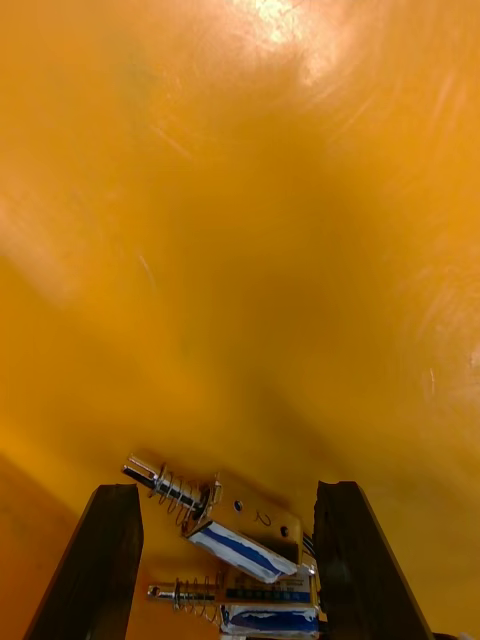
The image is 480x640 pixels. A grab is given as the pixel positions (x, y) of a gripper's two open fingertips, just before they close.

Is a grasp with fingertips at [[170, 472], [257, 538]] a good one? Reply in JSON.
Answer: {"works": false, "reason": "too_narrow"}

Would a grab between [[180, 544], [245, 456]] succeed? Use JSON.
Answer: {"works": true}

